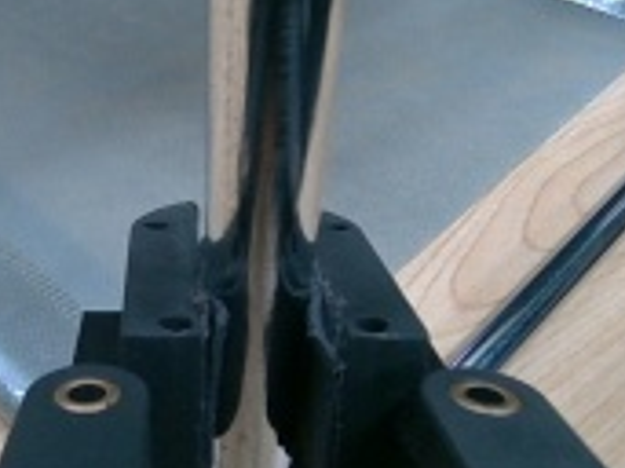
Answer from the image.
Query: Need depth of the point at (601, 217) from the camera. Use cm.
Result: 22.2 cm
Query: Please determine how far apart the point at (436, 89) and the point at (71, 436) are. Use cm.
Result: 21.3 cm
Query: Measure the point at (49, 268) to the point at (180, 180), straight line. Use cm.
Result: 4.7 cm
Query: Could you check if the point at (436, 89) is closer to the camera than 20 cm? (Y/N)
Result: N
Query: Please estimate how far the point at (440, 396) lies from the point at (275, 367). Use cm.
Result: 1.9 cm
Query: In this picture, how far from the camera is the point at (71, 436)? Use cm.
Result: 6.4 cm
